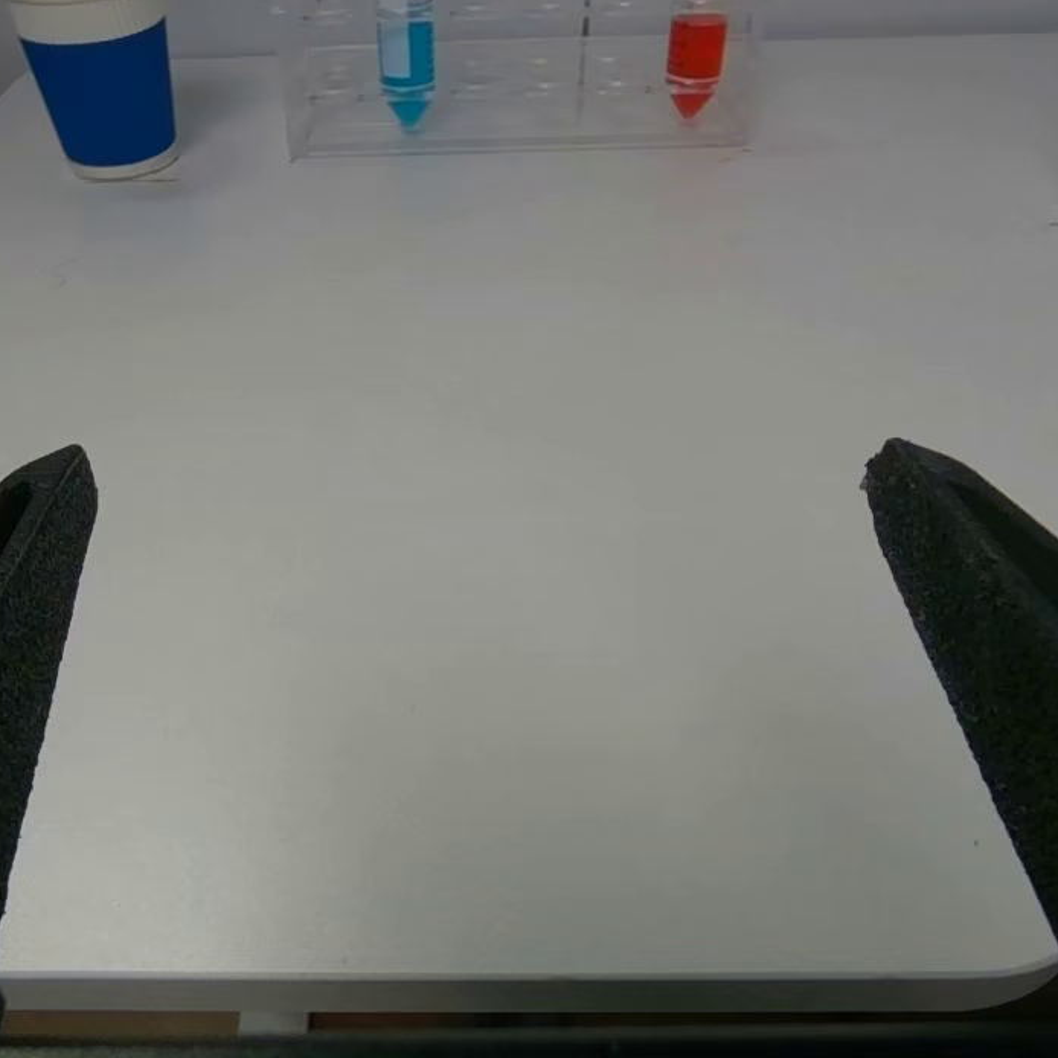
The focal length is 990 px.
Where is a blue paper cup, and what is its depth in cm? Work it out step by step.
Location: (90, 11)
Edges: (34, 73), (169, 62)
Span in the image = √((169 − 34)² + (73 − 62)²) = 135 px
Actual span ≈ 6.5 cm
Depth = focal length × actual span / span in the image = 990 × 6.5 / 135 = 47.7 cm
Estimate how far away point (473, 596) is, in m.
0.288
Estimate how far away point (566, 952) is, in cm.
21.1
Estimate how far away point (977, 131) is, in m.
0.515
